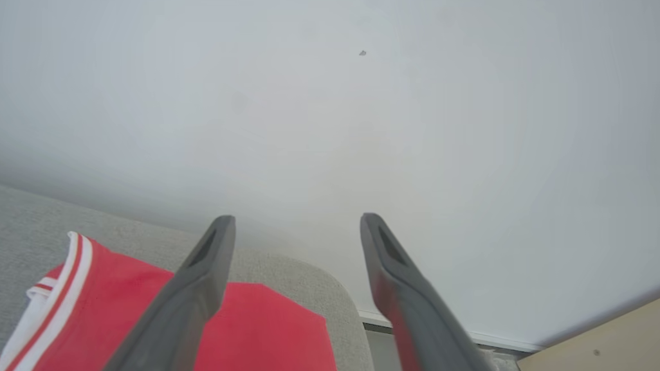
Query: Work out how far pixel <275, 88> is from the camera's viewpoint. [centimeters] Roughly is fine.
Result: ~35 cm
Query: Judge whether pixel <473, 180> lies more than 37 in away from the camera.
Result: No
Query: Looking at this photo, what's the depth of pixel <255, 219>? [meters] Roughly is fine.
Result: ~0.45 m
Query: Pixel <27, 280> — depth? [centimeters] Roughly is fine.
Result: ~21 cm
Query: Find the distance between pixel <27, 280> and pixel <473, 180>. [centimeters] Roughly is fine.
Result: ~49 cm
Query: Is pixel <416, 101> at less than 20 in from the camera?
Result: Yes
